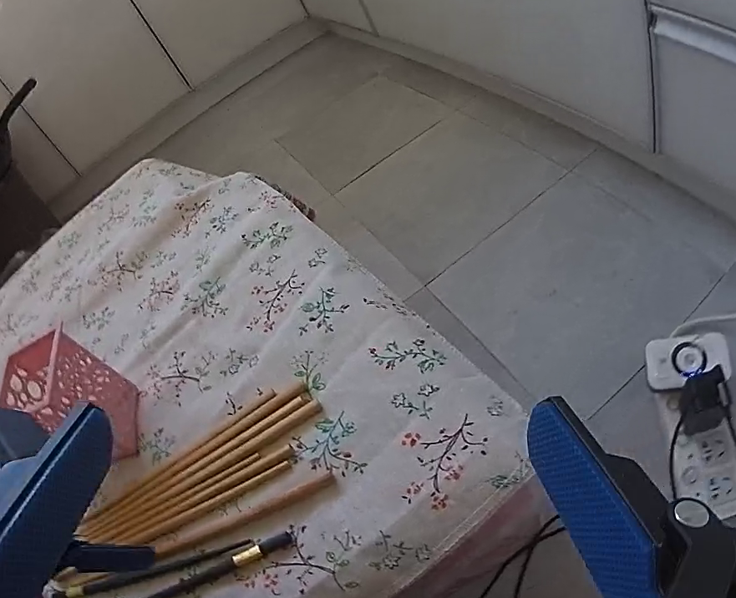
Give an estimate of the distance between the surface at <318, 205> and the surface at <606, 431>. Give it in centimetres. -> Best guess: 62.0 centimetres.
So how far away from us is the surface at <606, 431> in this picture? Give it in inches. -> About 20.0 inches.
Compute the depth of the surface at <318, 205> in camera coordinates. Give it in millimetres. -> About 914 millimetres from the camera.
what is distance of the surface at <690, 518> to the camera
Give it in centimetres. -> Depth: 6.9 centimetres.
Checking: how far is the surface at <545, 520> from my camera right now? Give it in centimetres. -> Around 47.4 centimetres.
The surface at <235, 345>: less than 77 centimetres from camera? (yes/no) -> Yes
